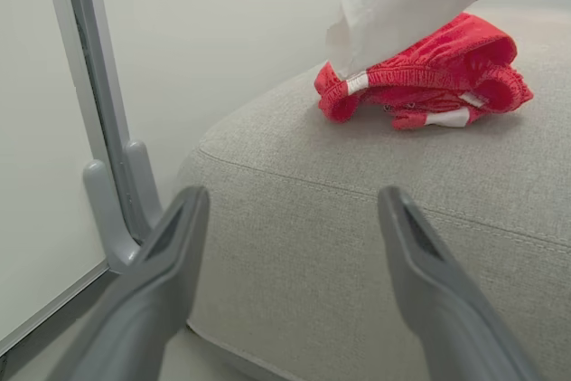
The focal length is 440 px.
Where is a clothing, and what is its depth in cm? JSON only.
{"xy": [449, 82], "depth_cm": 38.5}
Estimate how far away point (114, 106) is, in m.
0.665
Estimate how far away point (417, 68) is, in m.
0.379
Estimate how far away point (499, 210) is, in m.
0.323
